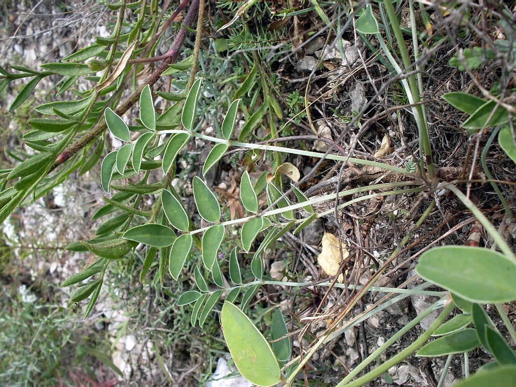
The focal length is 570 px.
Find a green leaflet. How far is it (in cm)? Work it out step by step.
Location: (451, 344)
Endpoints: (416, 353), (477, 337)
Size in pixels = sqrt((477 - 416)^2 + (353 - 337)^2) = 63 px
Actual size ≈ 2.0 cm
Distance = focal length * actual size / size in pixels = 570 * 2.0 / 63 = 18.1 cm
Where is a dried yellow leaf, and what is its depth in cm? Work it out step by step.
Location: (331, 255)
Endpoints: (328, 233), (339, 281)
Size in pixels = sqrt((339 - 328)^2 + (281 - 233)^2) = 49 px
Actual size ≈ 2.4 cm
Distance = focal length * actual size / size in pixels = 570 * 2.4 / 49 = 27.9 cm
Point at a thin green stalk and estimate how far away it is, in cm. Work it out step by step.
Location: (294, 151)
Endpoints: (159, 131), (411, 174)
Size in pixels = sqrt((411 - 159)^2 + (174 - 131)^2) = 256 px
Actual size ≈ 10.2 cm
Distance = focal length * actual size / size in pixels = 570 * 10.2 / 256 = 22.7 cm
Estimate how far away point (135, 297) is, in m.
0.370
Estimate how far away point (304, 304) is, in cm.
29.3
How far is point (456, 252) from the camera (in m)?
0.168
